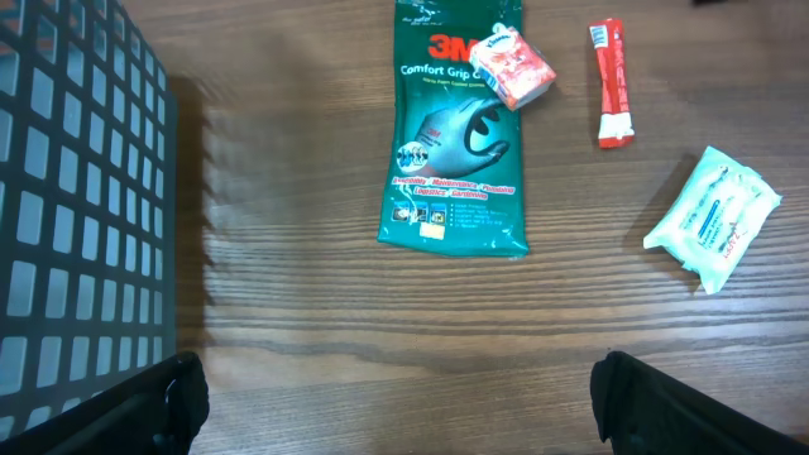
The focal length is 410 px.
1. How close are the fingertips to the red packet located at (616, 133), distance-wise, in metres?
0.395 m
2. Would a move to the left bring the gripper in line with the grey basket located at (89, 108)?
yes
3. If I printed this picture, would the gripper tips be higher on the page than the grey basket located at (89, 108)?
no
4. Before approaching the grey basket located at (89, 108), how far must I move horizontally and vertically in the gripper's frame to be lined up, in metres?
0.206 m to the left / 0.026 m up
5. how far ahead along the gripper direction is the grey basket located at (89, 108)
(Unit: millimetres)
200 mm
